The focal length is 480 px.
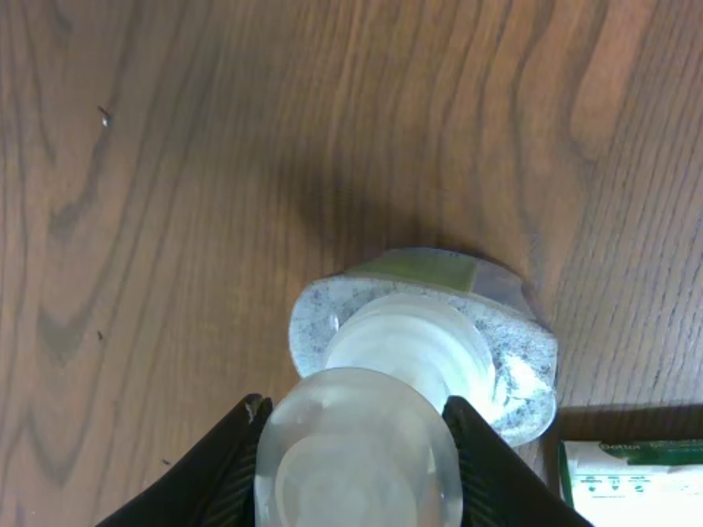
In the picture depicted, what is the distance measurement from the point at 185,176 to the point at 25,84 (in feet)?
0.397

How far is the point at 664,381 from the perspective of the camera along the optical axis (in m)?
0.208

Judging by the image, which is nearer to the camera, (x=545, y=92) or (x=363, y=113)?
(x=545, y=92)

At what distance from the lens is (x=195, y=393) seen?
277 mm

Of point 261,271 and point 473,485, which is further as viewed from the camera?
point 261,271

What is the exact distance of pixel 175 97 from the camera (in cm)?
25.5

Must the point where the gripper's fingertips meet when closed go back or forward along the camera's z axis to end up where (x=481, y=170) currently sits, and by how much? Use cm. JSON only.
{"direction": "forward", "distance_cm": 12.2}

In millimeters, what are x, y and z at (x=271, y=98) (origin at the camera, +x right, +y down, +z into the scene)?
(-40, -83, 240)

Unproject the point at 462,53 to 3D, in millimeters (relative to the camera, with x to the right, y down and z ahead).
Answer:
(50, -94, 212)

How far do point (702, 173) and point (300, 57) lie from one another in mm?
185

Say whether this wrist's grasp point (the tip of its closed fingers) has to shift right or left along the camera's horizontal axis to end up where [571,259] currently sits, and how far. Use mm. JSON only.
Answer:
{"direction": "right", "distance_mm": 99}

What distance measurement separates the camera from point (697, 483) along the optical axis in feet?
0.610

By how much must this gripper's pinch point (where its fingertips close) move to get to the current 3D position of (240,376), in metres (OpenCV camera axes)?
(-0.062, 0.029, 0.173)

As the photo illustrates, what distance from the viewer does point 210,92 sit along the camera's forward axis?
249 mm

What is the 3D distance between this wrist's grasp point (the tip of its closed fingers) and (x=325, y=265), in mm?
154

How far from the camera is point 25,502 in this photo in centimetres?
32.8

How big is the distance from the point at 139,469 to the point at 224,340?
110mm

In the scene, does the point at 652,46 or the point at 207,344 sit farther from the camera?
the point at 207,344

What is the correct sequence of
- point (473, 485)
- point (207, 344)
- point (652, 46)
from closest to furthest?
point (473, 485) → point (652, 46) → point (207, 344)

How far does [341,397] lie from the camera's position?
85mm

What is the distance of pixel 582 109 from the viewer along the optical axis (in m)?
0.202

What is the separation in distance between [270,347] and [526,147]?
16.4 cm

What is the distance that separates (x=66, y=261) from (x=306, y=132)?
17.4 cm

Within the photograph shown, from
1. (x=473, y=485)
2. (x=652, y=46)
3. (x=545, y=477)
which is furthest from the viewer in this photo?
(x=545, y=477)

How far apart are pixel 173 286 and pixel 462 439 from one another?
22.2 centimetres

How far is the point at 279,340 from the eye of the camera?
0.844ft

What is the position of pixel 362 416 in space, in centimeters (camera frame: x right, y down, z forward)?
(0.2, 2.6, 8.1)
